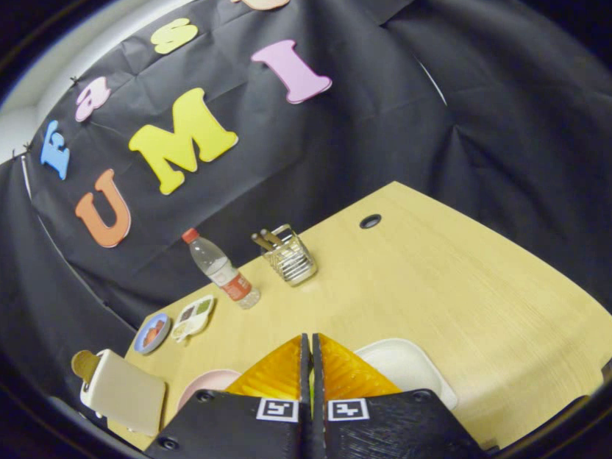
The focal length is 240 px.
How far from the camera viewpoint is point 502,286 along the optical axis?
0.214 meters

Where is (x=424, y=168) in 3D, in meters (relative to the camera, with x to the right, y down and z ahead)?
(0.435, -0.262, 0.778)

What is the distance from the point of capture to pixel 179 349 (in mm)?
485

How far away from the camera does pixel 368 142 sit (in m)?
0.756

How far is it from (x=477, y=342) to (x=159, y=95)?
1.115m

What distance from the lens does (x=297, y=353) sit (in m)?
0.110

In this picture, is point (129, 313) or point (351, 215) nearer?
point (351, 215)

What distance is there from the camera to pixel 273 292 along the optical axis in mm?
524

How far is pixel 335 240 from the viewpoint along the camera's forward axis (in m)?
0.585

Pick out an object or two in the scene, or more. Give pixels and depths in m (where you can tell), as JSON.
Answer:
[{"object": "wire-mesh holder", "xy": [290, 256]}, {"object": "white tray", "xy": [410, 367], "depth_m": 0.200}, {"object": "wooden table", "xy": [446, 286], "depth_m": 0.280}, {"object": "small blue dish", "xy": [151, 332], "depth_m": 0.620}, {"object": "water bottle", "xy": [221, 268]}, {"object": "white compartment plate", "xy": [193, 318], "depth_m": 0.574}]

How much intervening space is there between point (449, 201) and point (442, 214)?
47.8cm

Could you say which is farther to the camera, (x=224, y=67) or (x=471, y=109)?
(x=224, y=67)

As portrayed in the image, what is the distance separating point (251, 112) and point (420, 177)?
2.178 ft

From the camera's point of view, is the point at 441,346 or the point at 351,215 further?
the point at 351,215

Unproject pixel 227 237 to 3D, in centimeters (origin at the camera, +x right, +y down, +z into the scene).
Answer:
(-29.1, 3.5, 84.6)

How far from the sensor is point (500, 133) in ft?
1.527

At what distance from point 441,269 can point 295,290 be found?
0.972 ft

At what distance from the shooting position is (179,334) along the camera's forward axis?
530 millimetres
